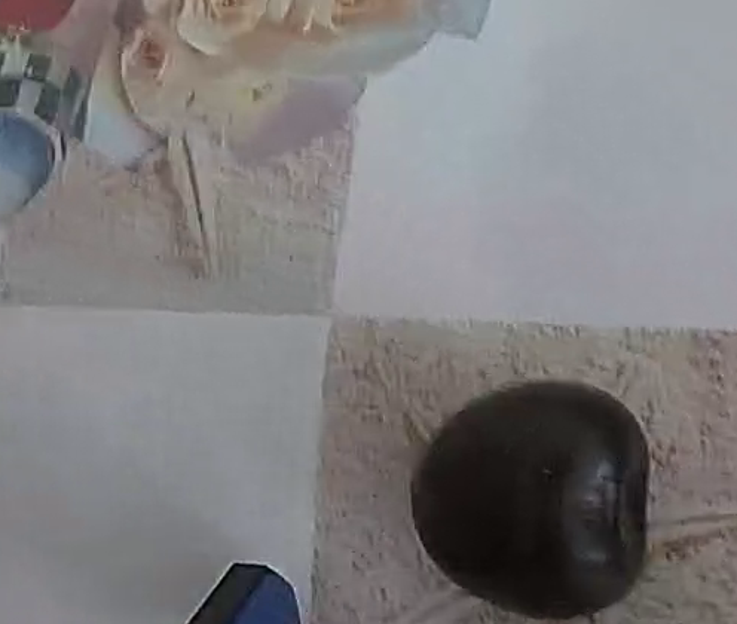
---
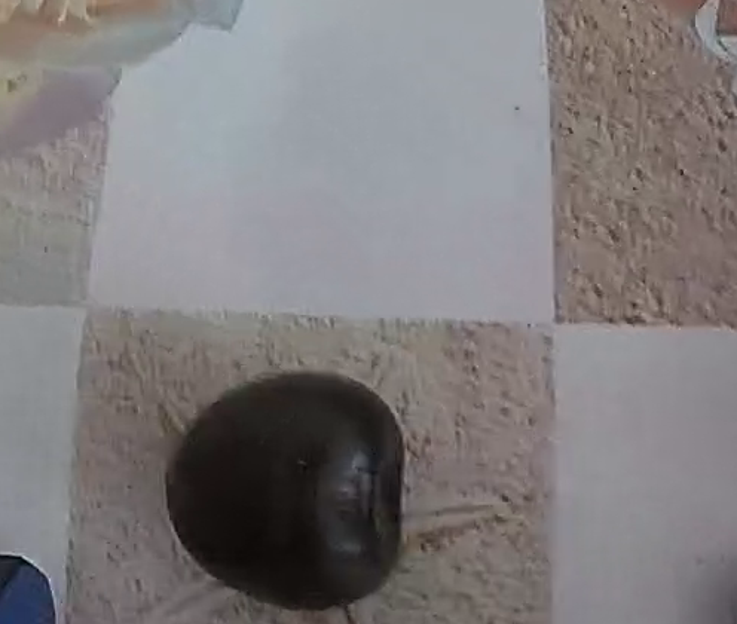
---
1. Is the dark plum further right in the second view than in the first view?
No.
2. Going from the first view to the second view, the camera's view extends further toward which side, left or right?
Right.
